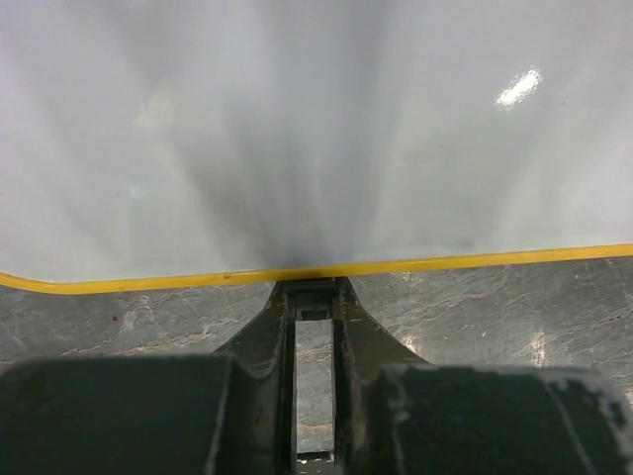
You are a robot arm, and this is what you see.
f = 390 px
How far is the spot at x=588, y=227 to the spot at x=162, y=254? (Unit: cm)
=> 12.9 centimeters
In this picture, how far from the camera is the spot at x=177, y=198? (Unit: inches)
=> 4.3 inches
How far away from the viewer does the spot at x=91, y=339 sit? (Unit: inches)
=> 6.4 inches
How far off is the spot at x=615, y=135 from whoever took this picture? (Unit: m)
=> 0.106 meters
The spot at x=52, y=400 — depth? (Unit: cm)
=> 3.1 centimeters
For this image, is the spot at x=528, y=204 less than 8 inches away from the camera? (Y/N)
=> Y
